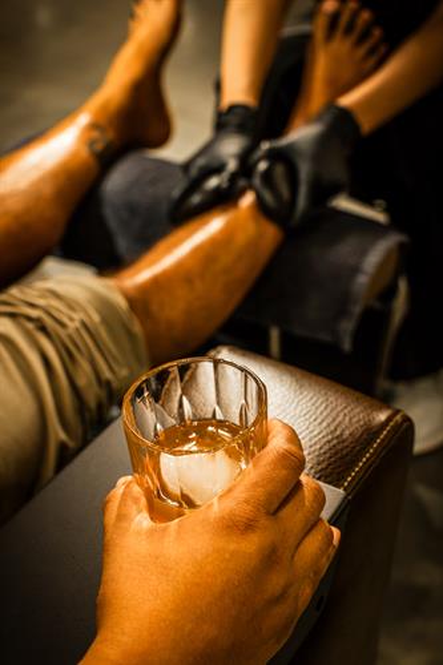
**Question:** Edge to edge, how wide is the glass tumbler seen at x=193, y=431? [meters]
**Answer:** 0.09 meters.

